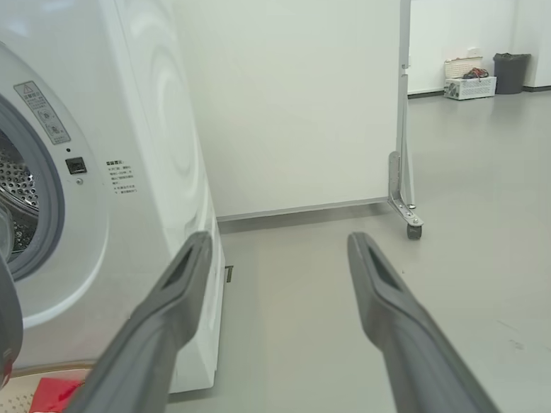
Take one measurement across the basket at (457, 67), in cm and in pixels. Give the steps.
True span ~ 33.0 cm
Endpoints: (444, 69), (479, 66)
Span in the image = sqrt((479 - 444)**2 + (69 - 66)**2) = 35 px
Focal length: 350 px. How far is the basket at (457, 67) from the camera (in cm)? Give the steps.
Depth = focal length * true span / span in the image = 350 * 33.0 / 35 = 330.0 cm
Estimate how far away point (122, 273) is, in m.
0.540
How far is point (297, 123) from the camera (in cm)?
108.8
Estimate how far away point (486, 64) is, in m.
3.214
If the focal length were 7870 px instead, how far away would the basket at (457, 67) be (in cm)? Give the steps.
Depth = focal length * true span / span in the image = 7870 * 33.0 / 35 = 7420.3 cm
